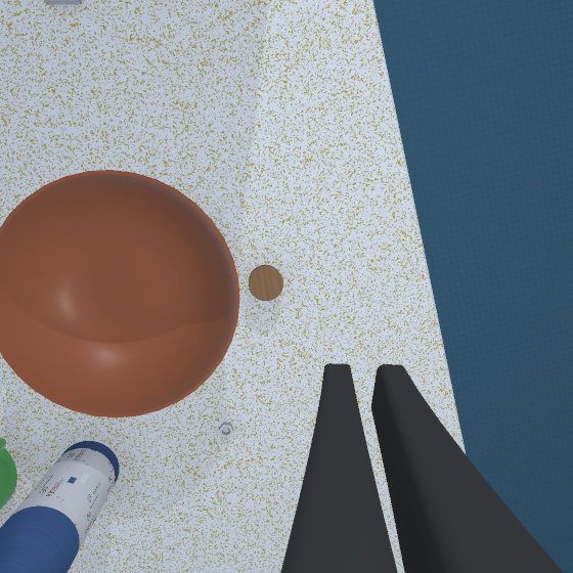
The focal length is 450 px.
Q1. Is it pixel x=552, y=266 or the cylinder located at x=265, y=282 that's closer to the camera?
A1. Looks like the cylinder located at x=265, y=282.

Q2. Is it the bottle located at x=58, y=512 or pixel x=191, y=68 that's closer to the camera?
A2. Looks like the bottle located at x=58, y=512.

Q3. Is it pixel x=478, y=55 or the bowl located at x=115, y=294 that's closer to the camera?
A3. Looks like the bowl located at x=115, y=294.

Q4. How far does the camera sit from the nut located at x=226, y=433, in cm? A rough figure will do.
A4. 45 cm from the camera.

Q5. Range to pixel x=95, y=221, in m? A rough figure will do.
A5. 0.40 m.

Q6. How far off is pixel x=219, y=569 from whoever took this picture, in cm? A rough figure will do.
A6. I'd estimate 47 cm.

